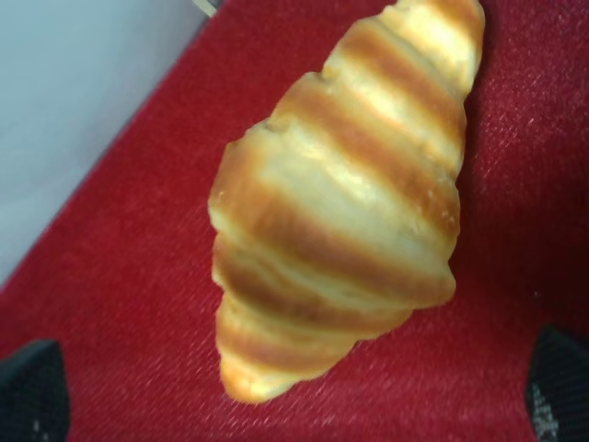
### Please tell me the depth of the spot at pixel (231, 230) as seen from the camera. A rough figure will do. Say it as you would aloud.
Seventeen centimetres

### Find the depth of the spot at pixel (287, 420). A rough figure will do. Say it as you would aloud.
Twenty-one centimetres

### Quick one: depth of the spot at pixel (297, 394)? A rough figure will do. Say it as you would aloud.
Twenty-one centimetres

### camera to the spot at pixel (433, 149) distance pls
A rough figure will do. Say it as you would aloud.
Seventeen centimetres

### From the camera, how far is the spot at pixel (374, 319)? A rough figure will do. Say it as you would aloud.
Seventeen centimetres

### quick q: the spot at pixel (322, 63) under 46 centimetres from the cam? (yes/no)
Yes

### What's the distance to the spot at pixel (460, 19) from the camera position? A rough figure will do. Say it as you would aloud.
Seventeen centimetres

